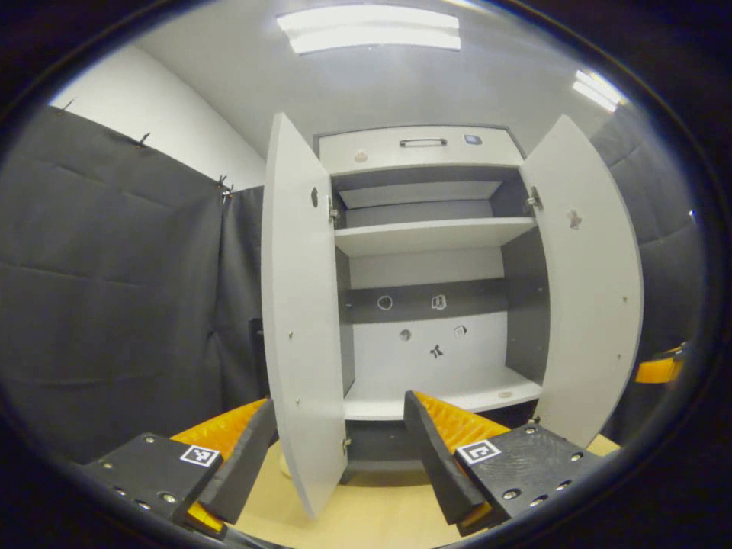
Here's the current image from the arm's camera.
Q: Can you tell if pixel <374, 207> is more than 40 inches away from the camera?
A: no
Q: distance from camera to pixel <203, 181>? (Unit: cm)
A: 118.6 centimetres
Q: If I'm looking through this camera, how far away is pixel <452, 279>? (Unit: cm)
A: 75.8 centimetres
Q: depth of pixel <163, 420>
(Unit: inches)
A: 23.4 inches
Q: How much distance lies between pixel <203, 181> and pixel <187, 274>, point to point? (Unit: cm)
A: 73.2 centimetres
